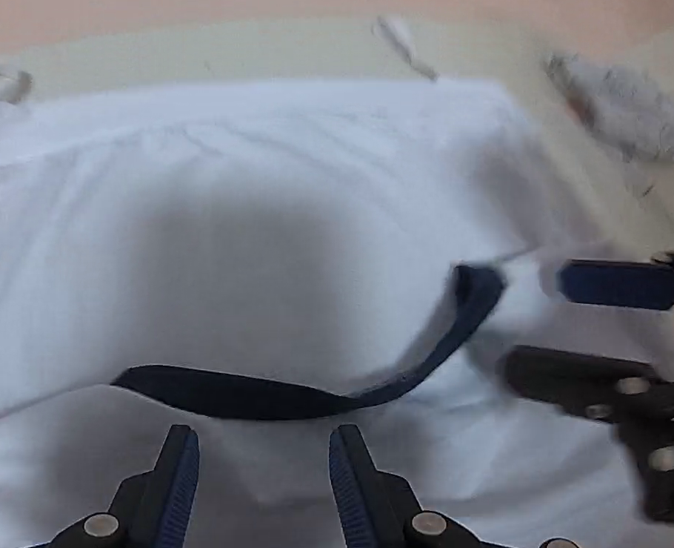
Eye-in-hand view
Prompt: Give me the range from the camera to the curved navy neckband at (270, 400).
Response: approximately 6.0 in

